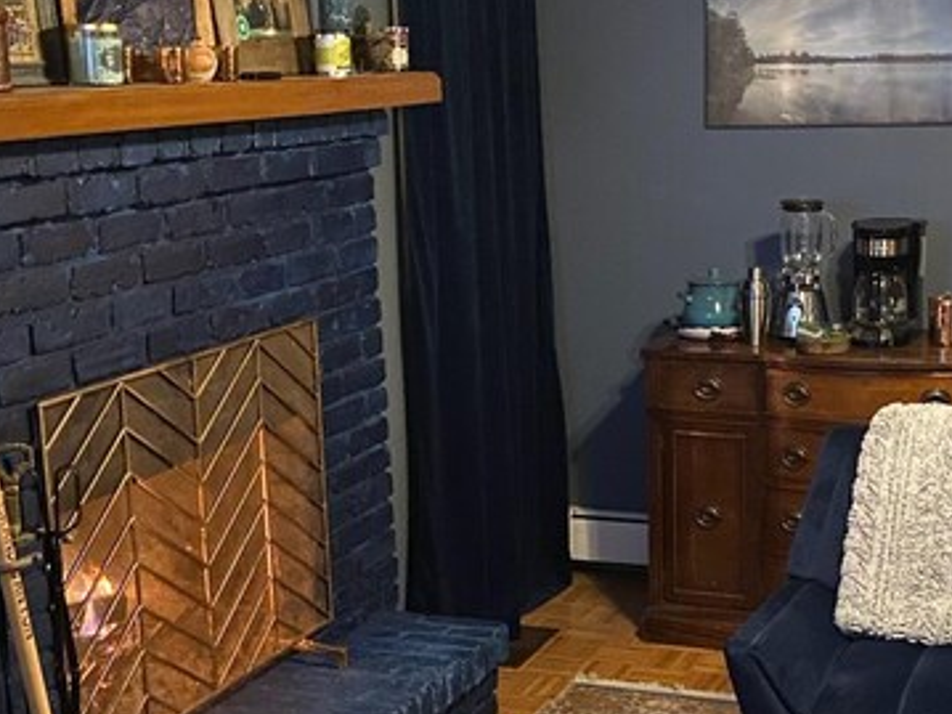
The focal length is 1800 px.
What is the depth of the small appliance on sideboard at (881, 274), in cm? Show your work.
Edge pixels: (887, 218), (885, 347)
True size ≈ 37.1 cm
Size in the image = √((887 − 885)² + (347 − 218)²) = 129 px
Distance = focal length × true size ÷ size in the image = 1800 × 37.1 ÷ 129 = 517.7 cm
